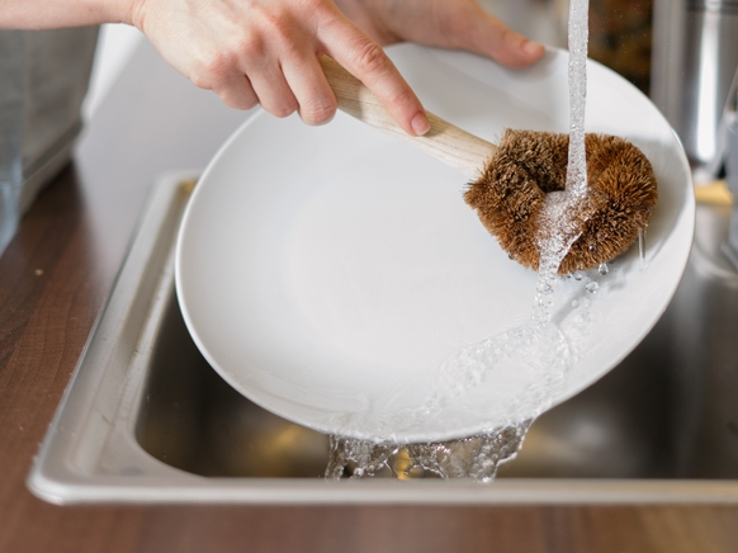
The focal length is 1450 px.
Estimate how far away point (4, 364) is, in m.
0.690
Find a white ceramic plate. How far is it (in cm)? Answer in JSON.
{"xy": [412, 263], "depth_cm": 79.0}
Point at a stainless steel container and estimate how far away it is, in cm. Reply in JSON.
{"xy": [701, 29], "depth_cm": 92.2}
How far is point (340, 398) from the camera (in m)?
0.703
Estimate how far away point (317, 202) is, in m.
0.817
